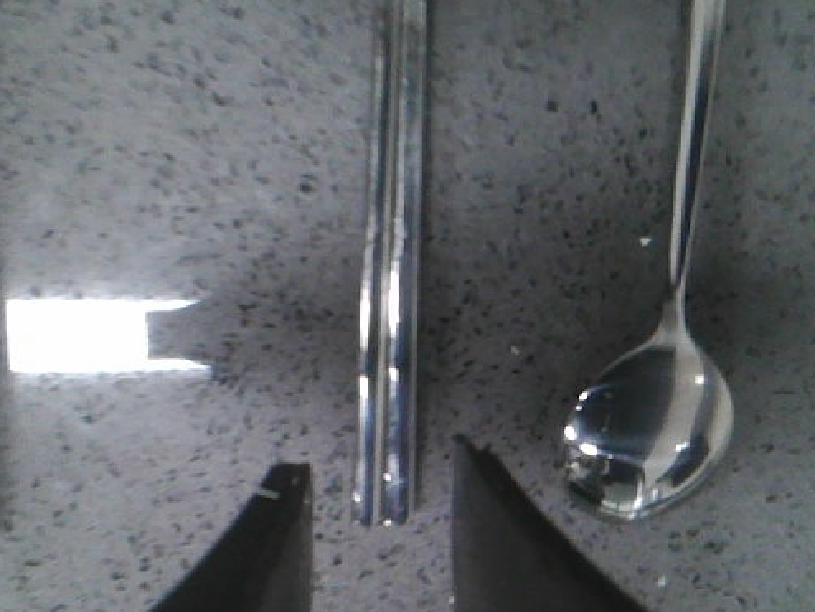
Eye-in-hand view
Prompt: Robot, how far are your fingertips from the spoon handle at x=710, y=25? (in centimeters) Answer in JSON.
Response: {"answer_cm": 12.5}

